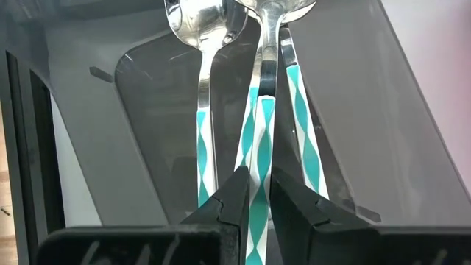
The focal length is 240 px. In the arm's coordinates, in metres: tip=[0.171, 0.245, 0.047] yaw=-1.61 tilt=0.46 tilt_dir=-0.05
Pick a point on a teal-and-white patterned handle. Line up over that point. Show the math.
Teal-and-white patterned handle: at (259, 140)
Spot straight below the gripper: (259, 176)
Gap right in the image ≈ -0.001 m
Gap up in the image ≈ 0.015 m
Image right, in the arm's axes = (cos(yaw), sin(yaw)) = (cos(-1.61), sin(-1.61)) = (-0.039, -0.999)
Image up, in the arm's axes = (-sin(yaw), cos(yaw)) = (0.999, -0.039)
Move = gap right * image right + gap up * image up = -0.001 * (-0.039, -0.999) + 0.015 * (0.999, -0.039) = (0.015, 0.000) m
New position = tip + move = (0.171, 0.245) + (0.015, 0.000) = (0.186, 0.245) m
Distance to move = sqrt(0.015^2 + 0.000^2) = 0.015 m
Lined up already (within 0.02 m)? 0.015 < 0.02, so yes
